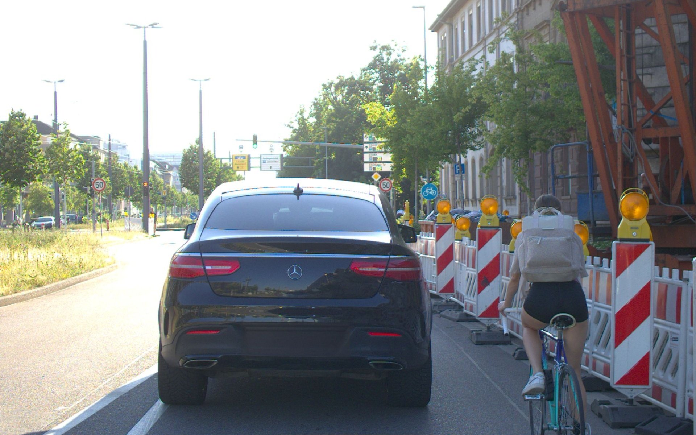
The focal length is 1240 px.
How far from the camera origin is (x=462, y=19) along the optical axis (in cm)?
6834

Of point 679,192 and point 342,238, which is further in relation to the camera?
point 679,192

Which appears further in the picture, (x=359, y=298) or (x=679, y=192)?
(x=679, y=192)

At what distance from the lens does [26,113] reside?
49260 millimetres

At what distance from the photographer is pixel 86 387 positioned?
1047 centimetres

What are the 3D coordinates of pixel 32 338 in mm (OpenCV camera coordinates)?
(-3553, 1409, 14080)

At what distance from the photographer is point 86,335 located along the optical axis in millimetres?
14508

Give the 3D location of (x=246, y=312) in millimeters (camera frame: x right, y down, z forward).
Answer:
(-659, 655, 8256)

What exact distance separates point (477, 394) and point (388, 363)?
2.05 m

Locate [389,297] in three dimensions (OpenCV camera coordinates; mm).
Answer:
(296, 562, 8340)

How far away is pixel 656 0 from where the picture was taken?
13.5 meters

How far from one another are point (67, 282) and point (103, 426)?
47.6ft

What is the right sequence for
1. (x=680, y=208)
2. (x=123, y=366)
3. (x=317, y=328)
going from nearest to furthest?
(x=317, y=328)
(x=123, y=366)
(x=680, y=208)

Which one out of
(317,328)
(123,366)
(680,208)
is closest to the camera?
(317,328)

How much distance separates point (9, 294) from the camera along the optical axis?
1949 cm

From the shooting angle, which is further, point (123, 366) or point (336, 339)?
point (123, 366)

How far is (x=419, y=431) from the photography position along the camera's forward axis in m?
8.56

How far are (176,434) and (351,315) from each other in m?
1.42

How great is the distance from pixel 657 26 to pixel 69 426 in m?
10.6

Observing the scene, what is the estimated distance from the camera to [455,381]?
10.9 m

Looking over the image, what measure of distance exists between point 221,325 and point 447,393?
269cm

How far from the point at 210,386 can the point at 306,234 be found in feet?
5.44

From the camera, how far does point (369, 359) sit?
8285 millimetres
